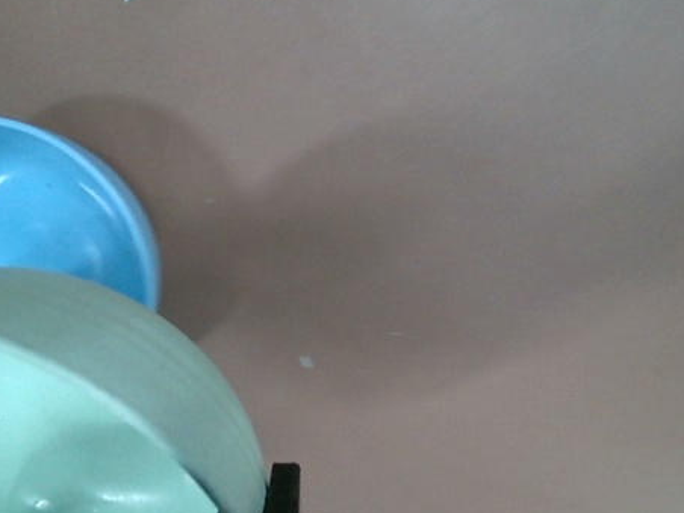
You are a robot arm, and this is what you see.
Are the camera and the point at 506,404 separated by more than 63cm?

no

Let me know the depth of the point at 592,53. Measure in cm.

Estimated at 25.9cm.

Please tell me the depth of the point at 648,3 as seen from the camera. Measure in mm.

I'd estimate 253mm.

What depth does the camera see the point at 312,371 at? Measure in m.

Its depth is about 0.303m.

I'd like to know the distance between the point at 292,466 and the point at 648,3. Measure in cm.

About 23.4cm, straight-line.

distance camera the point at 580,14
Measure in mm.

255mm.

